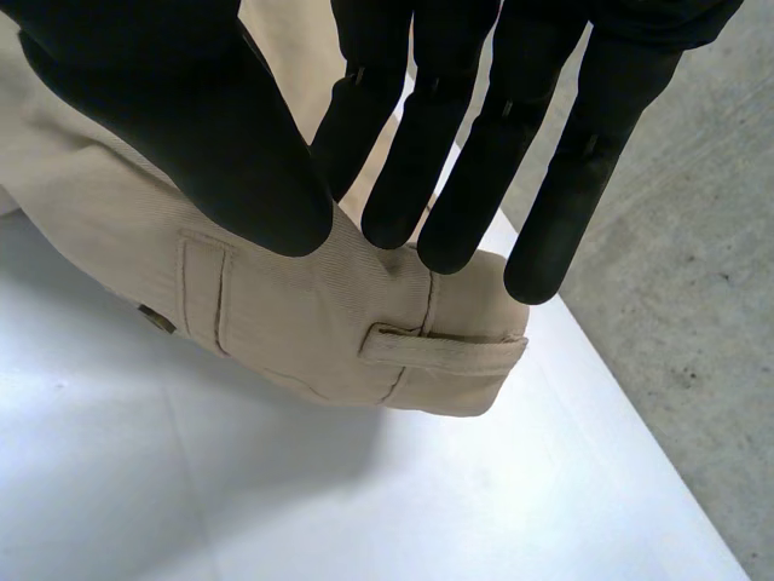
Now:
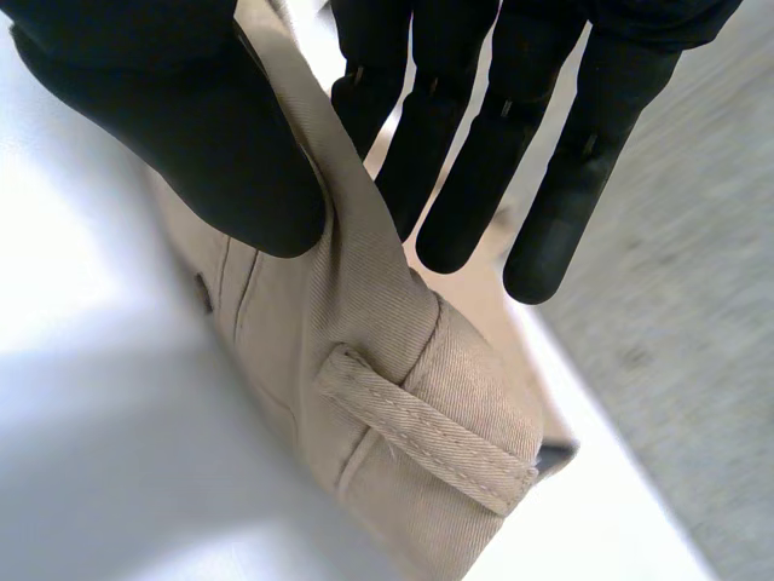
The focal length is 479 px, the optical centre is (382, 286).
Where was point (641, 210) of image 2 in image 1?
[697, 223]
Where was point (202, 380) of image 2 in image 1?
[228, 464]
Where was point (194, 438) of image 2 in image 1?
[219, 519]
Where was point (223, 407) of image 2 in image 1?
[245, 487]
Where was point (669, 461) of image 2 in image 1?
[725, 486]
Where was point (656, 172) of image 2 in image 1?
[714, 183]
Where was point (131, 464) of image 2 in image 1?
[167, 548]
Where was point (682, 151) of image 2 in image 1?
[745, 161]
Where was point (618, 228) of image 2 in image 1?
[672, 242]
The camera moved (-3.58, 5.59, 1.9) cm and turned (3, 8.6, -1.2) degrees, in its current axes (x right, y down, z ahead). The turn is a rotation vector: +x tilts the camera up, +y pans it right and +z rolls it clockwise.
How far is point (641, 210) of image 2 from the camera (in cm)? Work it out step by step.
Same point in image 1: (697, 223)
Lens distortion: small
Corrected for the turn = (697, 223) rotated by (-3, -8.6, 1.2) degrees = (602, 258)
Disparity in y = 258 - 210 = 48 px
Pixels from centre = 258 - 286 = -28 px
Depth = (focal length × move down - pixels from centre × move ahead) / disparity = (479 × 5.59 - (-28) × 1.9) / 48 = (2677.61 - (-53.2)) / 48 = 2730.81 / 48 = 56.9 cm
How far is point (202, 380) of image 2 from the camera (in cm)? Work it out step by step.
Same point in image 1: (228, 464)
Lens distortion: small
Corrected for the turn = (228, 464) rotated by (-3, -8.6, 1.2) degrees = (135, 501)
Disparity in y = 501 - 380 = 121 px
Pixels from centre = 501 - 286 = 215 px
Depth = (focal length × move down - pixels from centre × move ahead) / disparity = (479 × 5.59 - 215 × 1.9) / 121 = (2677.61 - 408.5) / 121 = 2269.11 / 121 = 18.8 cm
